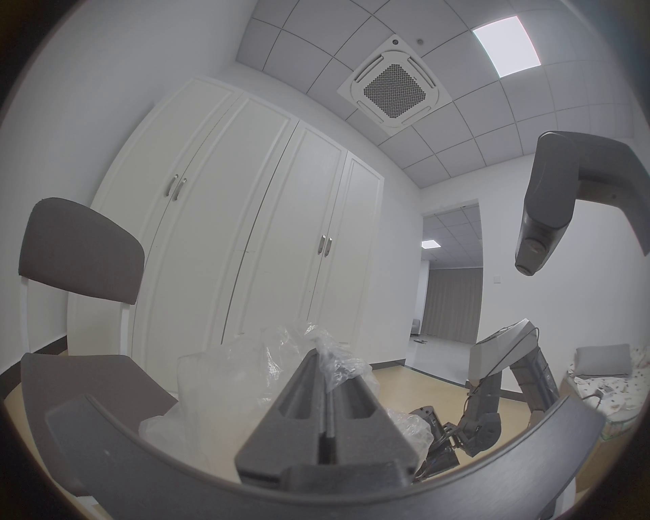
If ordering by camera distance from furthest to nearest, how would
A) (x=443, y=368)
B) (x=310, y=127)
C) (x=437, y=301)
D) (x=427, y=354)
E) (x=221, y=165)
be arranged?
(x=437, y=301) → (x=427, y=354) → (x=443, y=368) → (x=310, y=127) → (x=221, y=165)

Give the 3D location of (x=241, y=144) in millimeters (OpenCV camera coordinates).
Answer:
(-425, -599, 743)

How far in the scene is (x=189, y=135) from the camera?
600 mm

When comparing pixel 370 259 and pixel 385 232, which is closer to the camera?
pixel 370 259

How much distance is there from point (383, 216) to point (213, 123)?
6.373 ft

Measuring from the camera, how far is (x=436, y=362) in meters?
2.518

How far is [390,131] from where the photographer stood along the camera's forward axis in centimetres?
184.5

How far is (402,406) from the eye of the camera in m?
1.105

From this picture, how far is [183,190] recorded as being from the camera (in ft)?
1.993

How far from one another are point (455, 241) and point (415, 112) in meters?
3.808

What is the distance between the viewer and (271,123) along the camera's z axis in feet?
2.714

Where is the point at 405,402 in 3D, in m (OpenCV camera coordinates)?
(0.693, 1.210, 1.160)

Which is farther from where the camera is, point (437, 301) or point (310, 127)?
point (437, 301)

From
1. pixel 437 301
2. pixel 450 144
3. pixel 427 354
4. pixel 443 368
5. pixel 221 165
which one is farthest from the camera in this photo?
pixel 437 301

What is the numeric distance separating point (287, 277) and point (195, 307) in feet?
1.457

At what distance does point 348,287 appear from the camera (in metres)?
1.055

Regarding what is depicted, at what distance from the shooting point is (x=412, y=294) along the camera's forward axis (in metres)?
2.402

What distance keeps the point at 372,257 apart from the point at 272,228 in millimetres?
676

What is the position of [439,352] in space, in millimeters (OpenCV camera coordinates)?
(2660, 2115, 3341)

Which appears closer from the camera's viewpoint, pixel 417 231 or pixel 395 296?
pixel 395 296

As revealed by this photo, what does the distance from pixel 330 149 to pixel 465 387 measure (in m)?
2.766

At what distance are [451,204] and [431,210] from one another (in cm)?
35.6

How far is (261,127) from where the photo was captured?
79.7 cm
